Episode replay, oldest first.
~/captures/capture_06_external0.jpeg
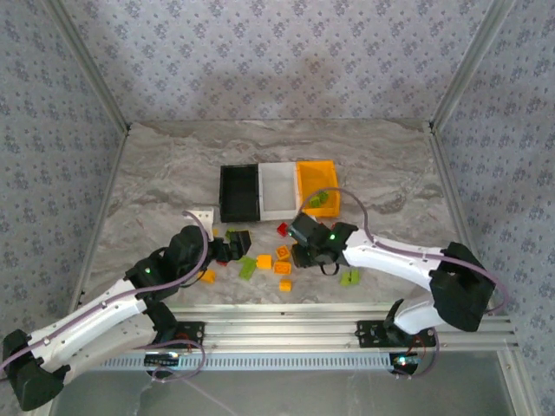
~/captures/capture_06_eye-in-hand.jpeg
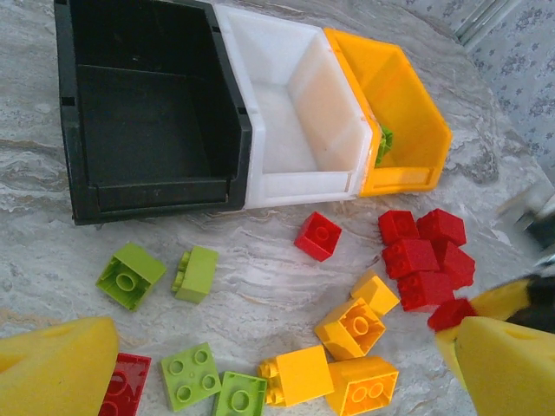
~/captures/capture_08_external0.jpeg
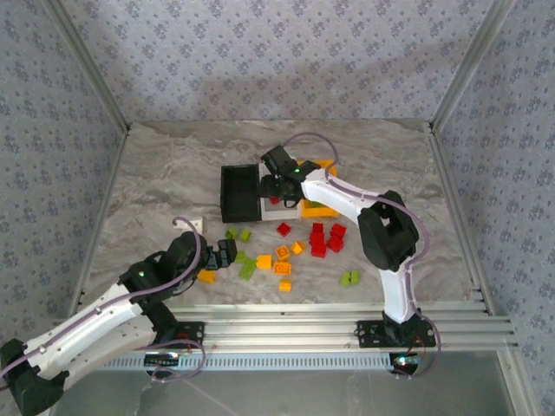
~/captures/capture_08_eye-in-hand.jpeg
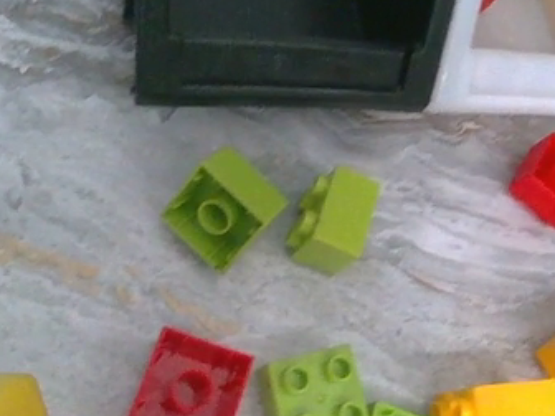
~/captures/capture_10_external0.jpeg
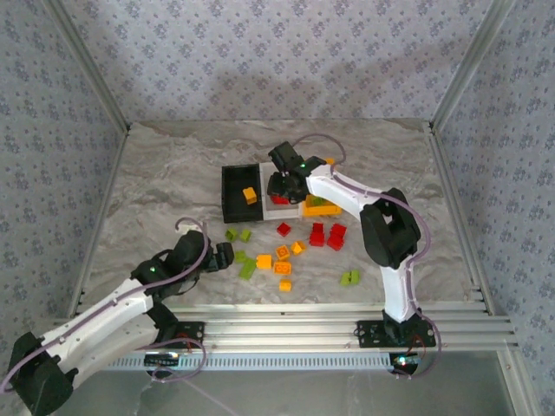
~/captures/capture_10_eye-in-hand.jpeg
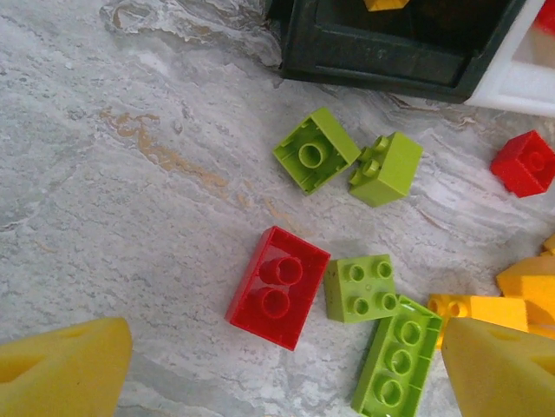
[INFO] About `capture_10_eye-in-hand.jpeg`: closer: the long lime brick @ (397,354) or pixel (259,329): Pixel (259,329)
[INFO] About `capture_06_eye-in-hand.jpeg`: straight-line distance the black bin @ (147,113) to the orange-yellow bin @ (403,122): 29.6 centimetres
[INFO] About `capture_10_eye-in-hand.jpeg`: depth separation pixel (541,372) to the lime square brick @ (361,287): 11.0 centimetres
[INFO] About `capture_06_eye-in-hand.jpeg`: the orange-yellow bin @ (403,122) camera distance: 42.1 centimetres
